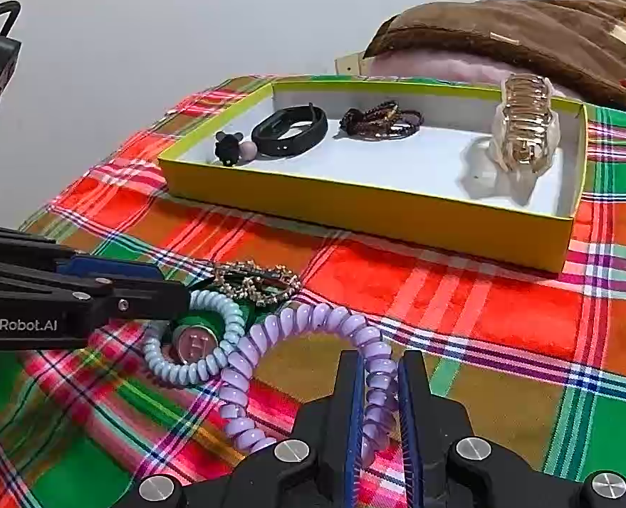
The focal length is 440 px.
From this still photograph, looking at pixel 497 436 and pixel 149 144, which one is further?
pixel 149 144

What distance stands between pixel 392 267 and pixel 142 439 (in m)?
0.144

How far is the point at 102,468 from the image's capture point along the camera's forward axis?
15.7 cm

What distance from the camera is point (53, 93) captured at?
2.666ft

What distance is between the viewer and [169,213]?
0.306 metres

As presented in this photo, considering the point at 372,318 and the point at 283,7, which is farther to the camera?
the point at 283,7

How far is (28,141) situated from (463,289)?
0.996m

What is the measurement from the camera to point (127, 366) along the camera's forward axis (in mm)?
202

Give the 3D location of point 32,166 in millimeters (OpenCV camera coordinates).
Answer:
(-659, -198, 851)

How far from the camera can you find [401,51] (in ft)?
1.820

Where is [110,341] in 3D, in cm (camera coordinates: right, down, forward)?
(-11.2, 4.7, 21.9)

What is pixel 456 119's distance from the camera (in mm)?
315

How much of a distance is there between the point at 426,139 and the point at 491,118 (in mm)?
53

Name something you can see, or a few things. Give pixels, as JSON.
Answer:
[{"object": "purple coil tie", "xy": [302, 346]}]

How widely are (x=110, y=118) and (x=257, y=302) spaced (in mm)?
920

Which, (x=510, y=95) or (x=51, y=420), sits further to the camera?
(x=510, y=95)

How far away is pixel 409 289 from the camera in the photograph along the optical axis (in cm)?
20.2

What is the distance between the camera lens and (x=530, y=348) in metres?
0.160
